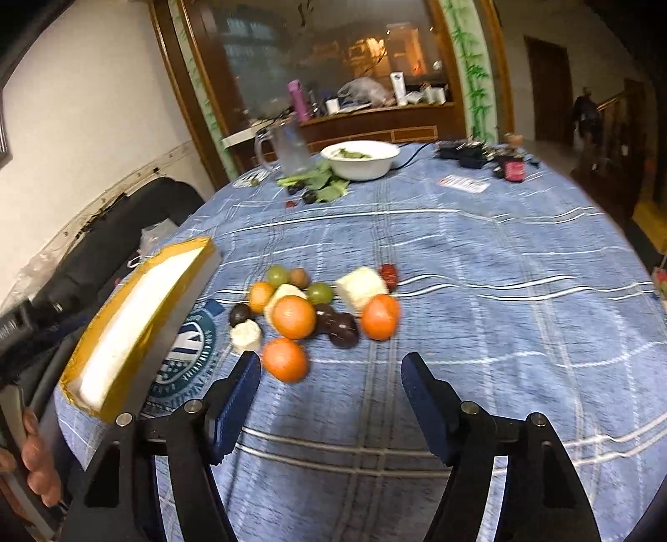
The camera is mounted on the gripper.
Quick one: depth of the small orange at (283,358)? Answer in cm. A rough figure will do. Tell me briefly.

The small orange at (283,358) lies at roughly 18 centimetres from the camera.

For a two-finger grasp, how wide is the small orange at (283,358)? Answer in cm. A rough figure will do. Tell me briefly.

To grasp the small orange at (283,358), the gripper must open about 4 centimetres.

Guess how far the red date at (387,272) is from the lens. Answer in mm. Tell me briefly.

Looking through the camera, the red date at (387,272) is about 235 millimetres away.

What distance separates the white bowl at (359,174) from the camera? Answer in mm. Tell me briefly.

The white bowl at (359,174) lies at roughly 433 millimetres from the camera.

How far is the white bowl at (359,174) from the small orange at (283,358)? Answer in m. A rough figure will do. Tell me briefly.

distance from the white bowl at (359,174) to the small orange at (283,358) is roughly 0.38 metres

